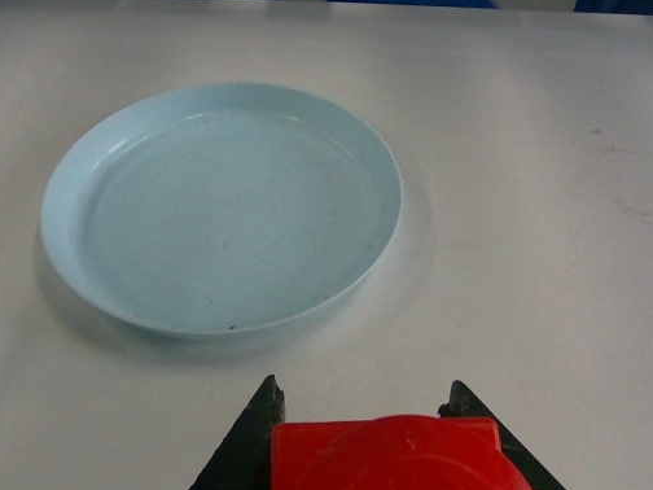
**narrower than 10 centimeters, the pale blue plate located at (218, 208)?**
no

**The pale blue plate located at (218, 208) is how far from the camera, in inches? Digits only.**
11.2

